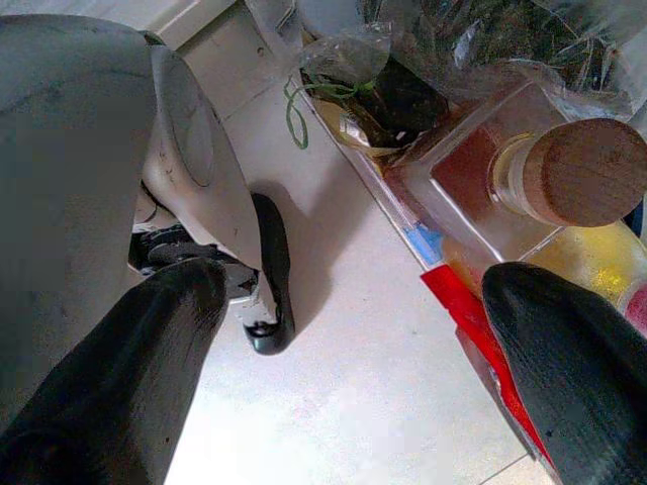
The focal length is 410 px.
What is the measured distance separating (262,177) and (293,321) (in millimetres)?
206

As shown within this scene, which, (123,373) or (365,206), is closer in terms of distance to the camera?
(123,373)

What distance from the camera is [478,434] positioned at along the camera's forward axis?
1.921ft

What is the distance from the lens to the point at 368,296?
577 millimetres

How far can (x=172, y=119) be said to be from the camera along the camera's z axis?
0.212 meters

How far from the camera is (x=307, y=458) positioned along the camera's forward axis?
23.72 inches

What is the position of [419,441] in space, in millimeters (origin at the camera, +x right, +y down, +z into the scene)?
(138, 295, 592)

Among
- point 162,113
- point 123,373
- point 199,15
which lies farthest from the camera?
point 199,15

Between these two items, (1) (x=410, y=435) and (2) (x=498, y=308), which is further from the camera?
(1) (x=410, y=435)

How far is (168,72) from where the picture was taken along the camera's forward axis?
0.220m

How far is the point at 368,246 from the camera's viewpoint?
573mm

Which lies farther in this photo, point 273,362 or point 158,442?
point 273,362

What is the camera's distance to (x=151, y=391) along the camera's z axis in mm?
66

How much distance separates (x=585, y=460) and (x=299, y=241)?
1.665ft

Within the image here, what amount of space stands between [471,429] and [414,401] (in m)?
0.090

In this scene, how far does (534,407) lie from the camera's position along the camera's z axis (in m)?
0.081

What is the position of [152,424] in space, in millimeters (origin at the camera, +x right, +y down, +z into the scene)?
(-28, 30, 66)

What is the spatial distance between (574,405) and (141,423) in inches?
2.78

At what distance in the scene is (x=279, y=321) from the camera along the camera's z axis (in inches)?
21.98

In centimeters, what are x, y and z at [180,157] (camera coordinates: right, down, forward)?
(-7.5, -4.3, 21.5)

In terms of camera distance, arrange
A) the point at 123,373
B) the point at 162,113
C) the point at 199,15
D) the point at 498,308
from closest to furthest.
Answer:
the point at 123,373 → the point at 498,308 → the point at 162,113 → the point at 199,15

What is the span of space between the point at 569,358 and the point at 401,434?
0.592 meters

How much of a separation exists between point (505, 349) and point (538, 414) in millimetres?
16
